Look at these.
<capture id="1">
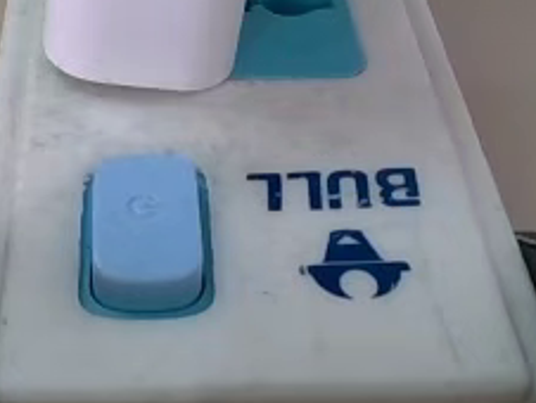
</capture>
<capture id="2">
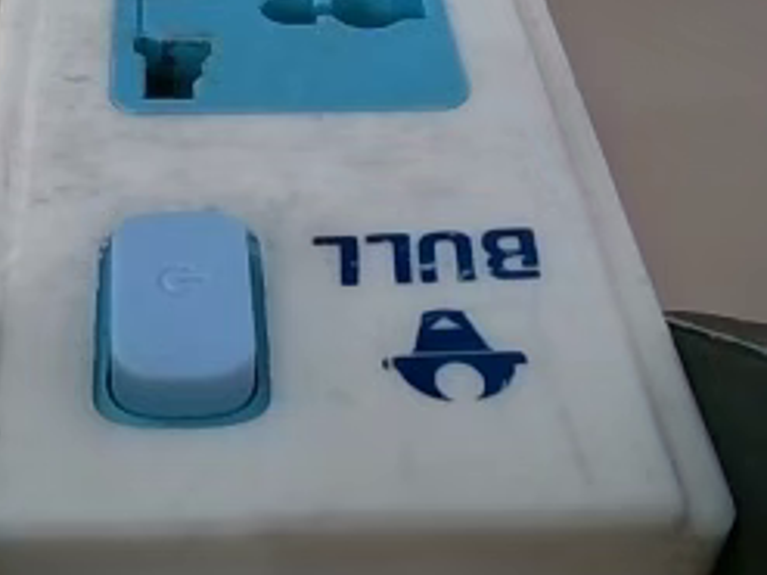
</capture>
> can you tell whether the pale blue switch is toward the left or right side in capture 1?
left
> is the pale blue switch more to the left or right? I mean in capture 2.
left
